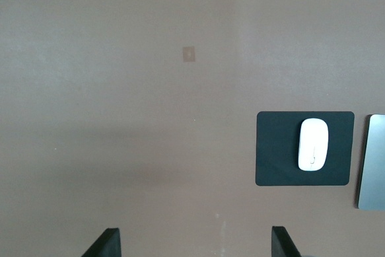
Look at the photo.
1. Give me the in-plane correction for aiming the gripper at the mouse near (313,145).
Options: left: 22.2 centimetres, up: 0.8 centimetres | right: 22.2 centimetres, up: 0.8 centimetres
right: 22.2 centimetres, up: 0.8 centimetres
2. After a 18 centimetres push forward along its pointing axis, is the end effector still shy of the mouse near (313,145)?
Options: No | Yes
Yes
